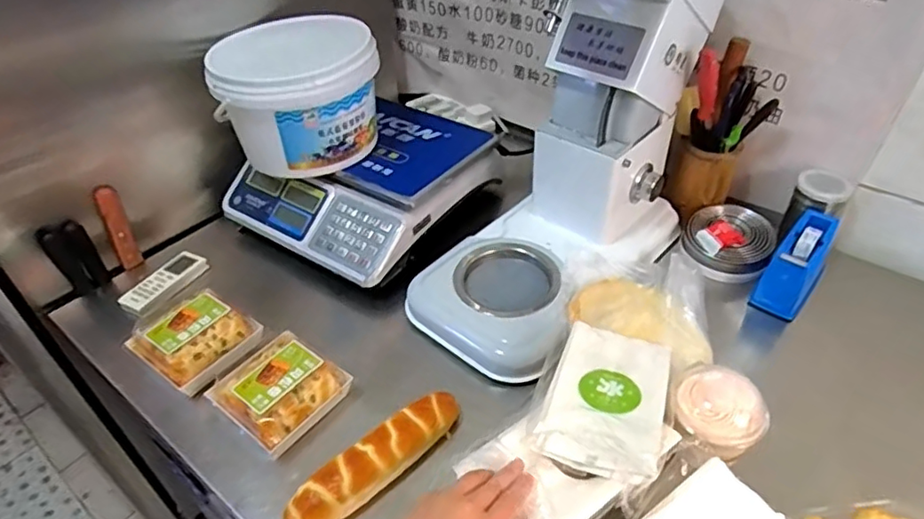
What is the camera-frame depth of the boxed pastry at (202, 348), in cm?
72.4
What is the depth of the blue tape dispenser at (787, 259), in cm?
77.2
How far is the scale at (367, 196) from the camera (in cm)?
92.0
